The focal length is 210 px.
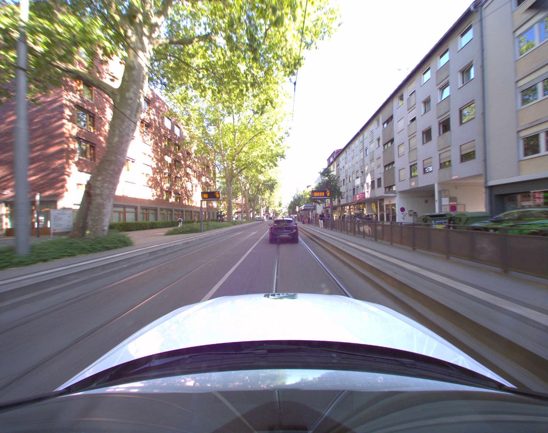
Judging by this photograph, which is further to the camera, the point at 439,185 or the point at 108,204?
the point at 439,185

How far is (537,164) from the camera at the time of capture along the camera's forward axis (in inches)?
424

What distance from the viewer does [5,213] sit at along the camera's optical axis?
18119 millimetres

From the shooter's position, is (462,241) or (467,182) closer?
(462,241)

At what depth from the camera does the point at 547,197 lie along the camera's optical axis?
10861 millimetres

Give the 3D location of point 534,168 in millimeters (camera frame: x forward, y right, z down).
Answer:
(10896, 13631, -2437)

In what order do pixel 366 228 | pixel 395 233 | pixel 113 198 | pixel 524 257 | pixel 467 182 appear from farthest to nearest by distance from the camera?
pixel 467 182, pixel 366 228, pixel 113 198, pixel 395 233, pixel 524 257

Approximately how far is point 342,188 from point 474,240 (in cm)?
4239

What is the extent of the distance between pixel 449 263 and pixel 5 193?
1114 inches

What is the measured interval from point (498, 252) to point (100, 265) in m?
9.67

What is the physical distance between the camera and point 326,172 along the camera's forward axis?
3820 centimetres

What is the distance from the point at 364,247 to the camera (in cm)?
752

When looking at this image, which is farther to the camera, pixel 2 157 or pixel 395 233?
pixel 2 157

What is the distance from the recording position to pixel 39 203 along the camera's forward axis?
18216 mm

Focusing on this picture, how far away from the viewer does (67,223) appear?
56.9ft

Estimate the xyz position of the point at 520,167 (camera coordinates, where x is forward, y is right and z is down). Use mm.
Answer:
(11507, 13639, -2647)

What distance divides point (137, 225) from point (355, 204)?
3412 cm

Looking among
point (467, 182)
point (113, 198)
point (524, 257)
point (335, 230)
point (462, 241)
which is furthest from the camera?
point (467, 182)

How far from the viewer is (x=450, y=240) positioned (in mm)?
5557

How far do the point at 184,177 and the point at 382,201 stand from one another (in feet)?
118

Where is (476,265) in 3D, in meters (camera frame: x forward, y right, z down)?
(4.79, 4.64, 1.16)

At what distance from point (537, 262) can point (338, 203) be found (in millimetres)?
46087

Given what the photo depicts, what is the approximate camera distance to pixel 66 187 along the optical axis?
18158 millimetres
